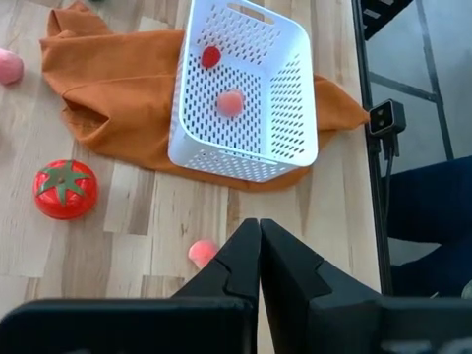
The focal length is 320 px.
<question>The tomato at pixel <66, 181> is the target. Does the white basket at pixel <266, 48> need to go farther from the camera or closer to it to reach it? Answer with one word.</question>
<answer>Closer</answer>
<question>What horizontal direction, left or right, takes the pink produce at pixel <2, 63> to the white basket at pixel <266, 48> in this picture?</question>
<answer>Right</answer>
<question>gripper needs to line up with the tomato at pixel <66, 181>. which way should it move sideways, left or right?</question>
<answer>Left</answer>
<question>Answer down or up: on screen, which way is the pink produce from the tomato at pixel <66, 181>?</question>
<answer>Up</answer>
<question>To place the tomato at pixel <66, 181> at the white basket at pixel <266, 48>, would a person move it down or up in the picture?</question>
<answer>Up</answer>
